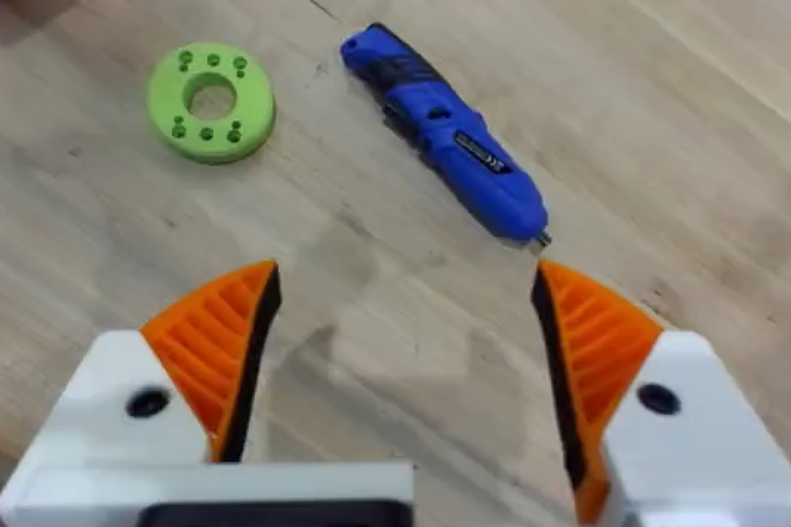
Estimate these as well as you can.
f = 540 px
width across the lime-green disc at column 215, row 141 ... 9 centimeters
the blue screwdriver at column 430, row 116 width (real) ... 5 centimeters
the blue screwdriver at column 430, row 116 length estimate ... 22 centimeters
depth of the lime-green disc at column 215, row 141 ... 39 centimeters
